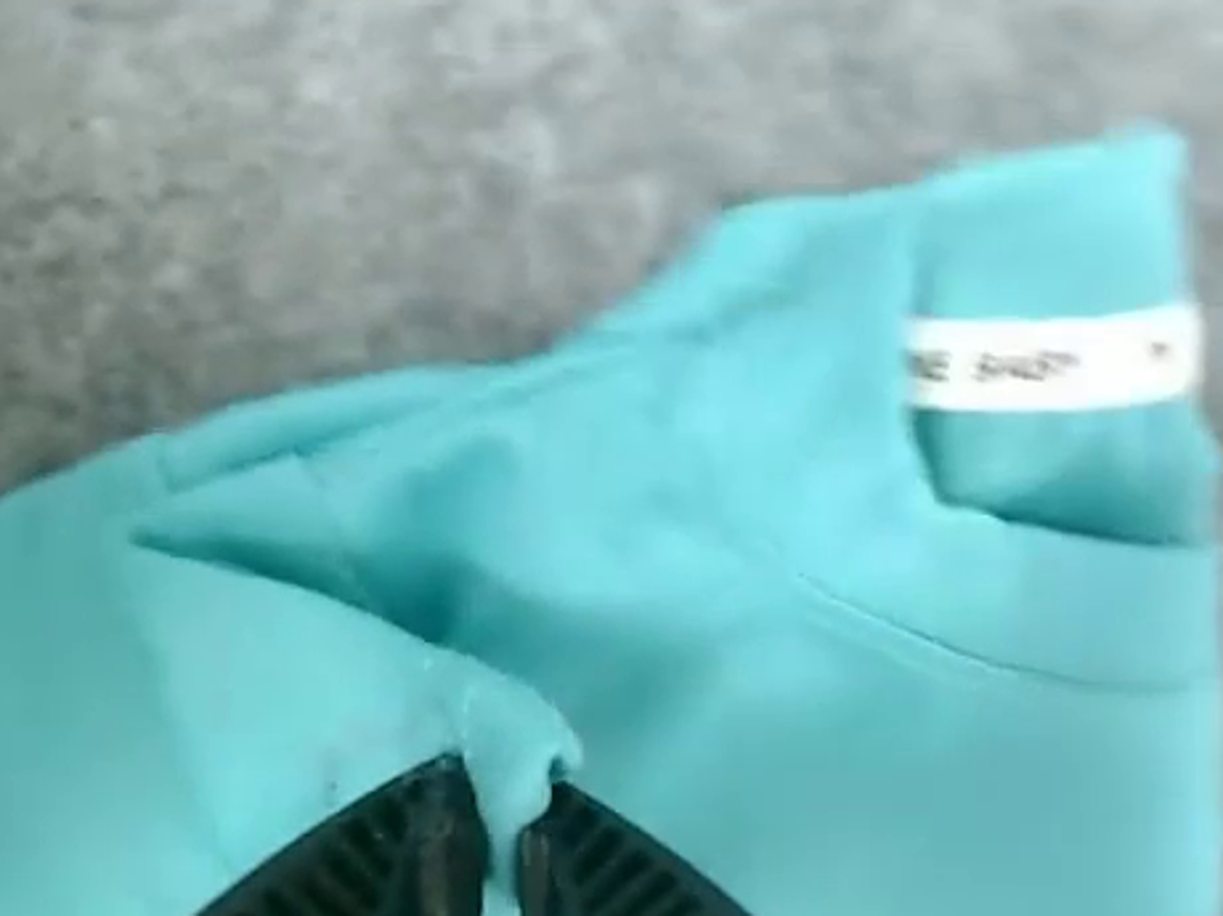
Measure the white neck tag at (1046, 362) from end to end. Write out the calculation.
True size ≈ 3.4 cm
Edge pixels: (911, 370), (1200, 354)
Size in the image = √((1200 − 911)² + (370 − 354)²) = 289 px
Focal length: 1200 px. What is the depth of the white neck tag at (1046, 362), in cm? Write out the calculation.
Distance from the camera = focal length × true size / size in the image = 1200 × 3.4 / 289 = 14.1 cm
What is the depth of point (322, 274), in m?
0.16
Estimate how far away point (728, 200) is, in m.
0.16
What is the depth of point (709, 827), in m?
0.16
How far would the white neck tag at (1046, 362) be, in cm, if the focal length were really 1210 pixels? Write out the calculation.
Distance from the camera = focal length × true size / size in the image = 1210 × 3.4 / 289 = 14.2 cm
